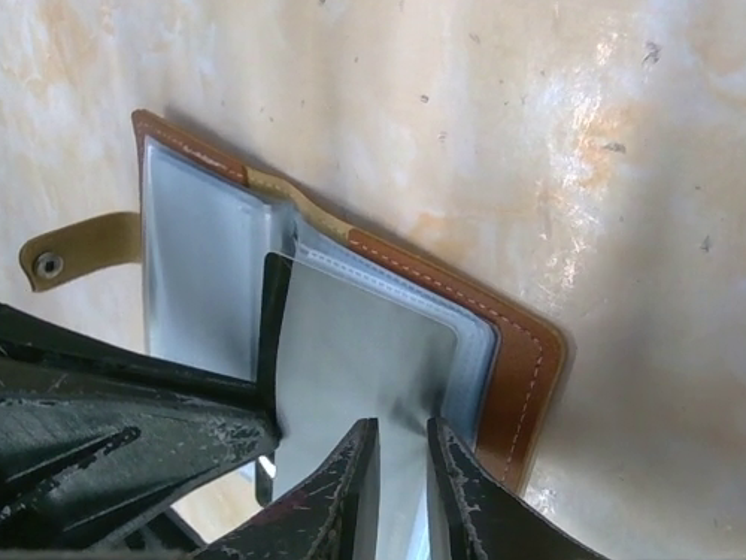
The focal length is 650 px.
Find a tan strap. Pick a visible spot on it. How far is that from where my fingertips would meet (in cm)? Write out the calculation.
Where the fingertips would meet: pixel (404, 431), depth ≈ 14.9 cm
Tan strap: pixel (97, 244), depth ≈ 20.7 cm
Forward = object depth - fingertip depth = 20.7 - 14.9 = 5.8 cm
Right of the fingertips ≈ -10.0 cm
Down from the fingertips ≈ -5.2 cm
Straight-line distance = √(forward² + right² + down²) = √(5.8² + (-10.0)² + (-5.2)²) = 12.7 cm
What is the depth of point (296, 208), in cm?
16.4
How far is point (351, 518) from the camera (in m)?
0.088
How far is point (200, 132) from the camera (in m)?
0.192
